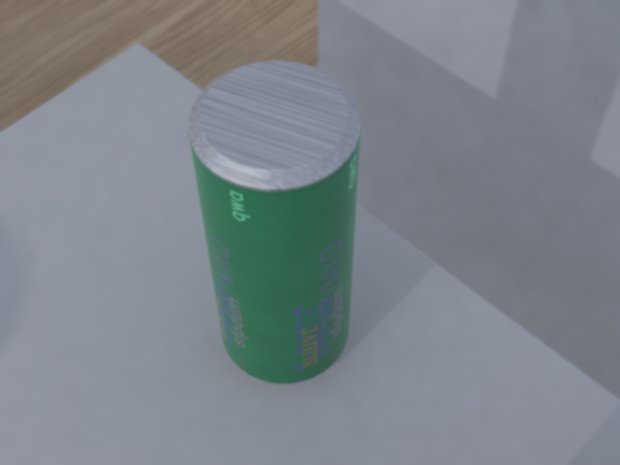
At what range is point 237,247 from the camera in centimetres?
30.2

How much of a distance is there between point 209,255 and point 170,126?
148 mm

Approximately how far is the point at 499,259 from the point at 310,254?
0.38 meters

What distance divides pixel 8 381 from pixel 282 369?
11.3cm

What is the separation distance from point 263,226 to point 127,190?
0.17 meters

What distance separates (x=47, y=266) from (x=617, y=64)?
29.5 centimetres

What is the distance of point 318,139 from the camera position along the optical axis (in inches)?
10.94

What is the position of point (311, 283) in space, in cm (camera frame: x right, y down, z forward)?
(0.0, 1.7, 31.8)

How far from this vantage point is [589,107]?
50.4 cm

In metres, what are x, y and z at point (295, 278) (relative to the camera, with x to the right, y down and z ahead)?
(-0.005, 0.015, 0.312)

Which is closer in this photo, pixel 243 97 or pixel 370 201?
pixel 243 97

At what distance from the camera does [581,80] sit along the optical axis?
0.50 meters

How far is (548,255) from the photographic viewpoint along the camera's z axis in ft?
2.00

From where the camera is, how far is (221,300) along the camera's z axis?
0.34 metres

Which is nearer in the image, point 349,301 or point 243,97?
point 243,97

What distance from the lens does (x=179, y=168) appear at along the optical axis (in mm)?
445

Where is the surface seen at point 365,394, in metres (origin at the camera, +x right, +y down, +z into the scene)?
(0.022, 0.065, 0.376)

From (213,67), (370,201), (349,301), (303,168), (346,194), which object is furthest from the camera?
(213,67)

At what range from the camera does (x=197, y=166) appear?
0.938ft

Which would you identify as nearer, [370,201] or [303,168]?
[303,168]

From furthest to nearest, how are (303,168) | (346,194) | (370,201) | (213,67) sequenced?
(213,67) → (370,201) → (346,194) → (303,168)

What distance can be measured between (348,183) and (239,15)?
1.55 m

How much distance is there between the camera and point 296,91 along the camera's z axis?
289 mm
